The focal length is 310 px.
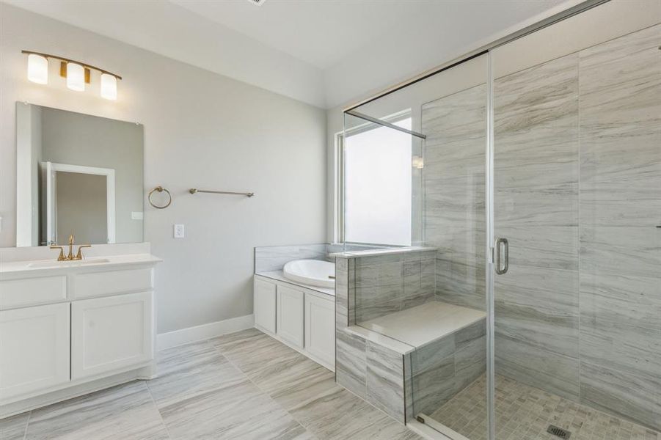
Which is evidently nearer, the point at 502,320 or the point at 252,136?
the point at 502,320

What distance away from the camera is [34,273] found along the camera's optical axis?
5.79 ft

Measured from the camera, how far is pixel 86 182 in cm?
233

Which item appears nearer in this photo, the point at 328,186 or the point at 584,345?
the point at 584,345

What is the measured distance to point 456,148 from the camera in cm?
209

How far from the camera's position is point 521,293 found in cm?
184

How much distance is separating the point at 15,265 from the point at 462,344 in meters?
2.75

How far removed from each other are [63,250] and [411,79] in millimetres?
2740

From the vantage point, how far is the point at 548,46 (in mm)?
1899

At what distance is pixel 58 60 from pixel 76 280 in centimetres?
160

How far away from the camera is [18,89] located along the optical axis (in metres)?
2.11

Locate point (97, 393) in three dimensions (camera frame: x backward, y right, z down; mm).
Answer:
(-1980, -1489, 1111)

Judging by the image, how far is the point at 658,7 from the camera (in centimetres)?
163

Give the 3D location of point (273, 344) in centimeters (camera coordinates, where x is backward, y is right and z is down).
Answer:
(-278, -51, 112)

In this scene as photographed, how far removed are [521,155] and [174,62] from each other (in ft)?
9.34

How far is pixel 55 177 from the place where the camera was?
221 centimetres

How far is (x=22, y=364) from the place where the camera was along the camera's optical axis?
1733 mm

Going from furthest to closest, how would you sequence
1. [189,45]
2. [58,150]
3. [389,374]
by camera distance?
[189,45], [58,150], [389,374]

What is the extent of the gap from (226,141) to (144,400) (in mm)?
2189

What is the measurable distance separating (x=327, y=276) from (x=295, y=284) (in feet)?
2.33

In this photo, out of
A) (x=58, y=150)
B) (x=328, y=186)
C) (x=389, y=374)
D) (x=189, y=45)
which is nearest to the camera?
(x=389, y=374)

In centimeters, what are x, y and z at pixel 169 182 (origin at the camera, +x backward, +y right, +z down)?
(-270, -141, -33)
